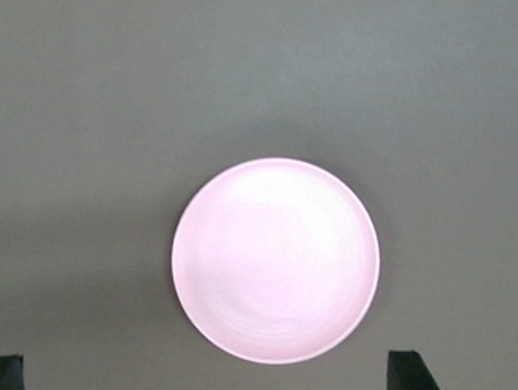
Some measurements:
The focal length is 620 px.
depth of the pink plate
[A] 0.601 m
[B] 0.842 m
A

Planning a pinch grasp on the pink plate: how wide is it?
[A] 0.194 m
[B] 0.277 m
A

